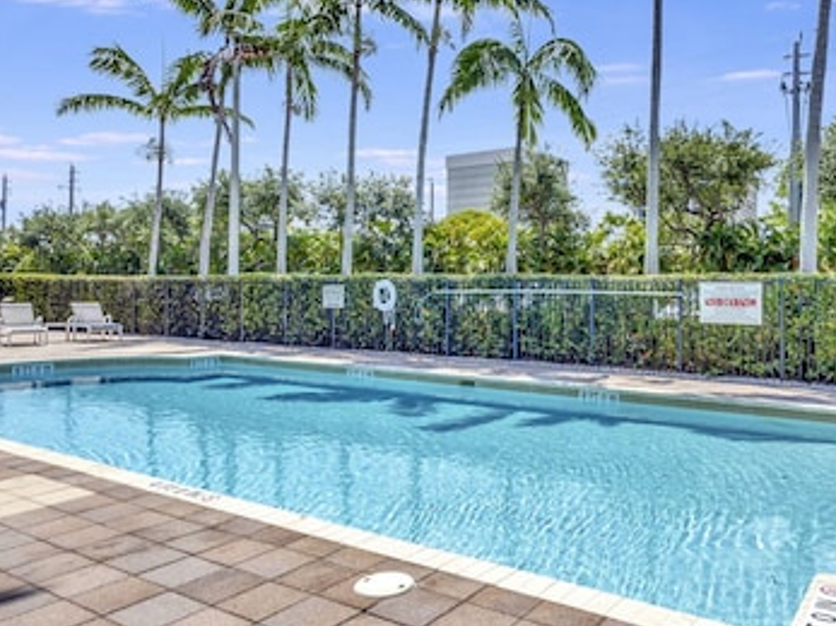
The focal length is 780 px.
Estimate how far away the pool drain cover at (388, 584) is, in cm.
364.1
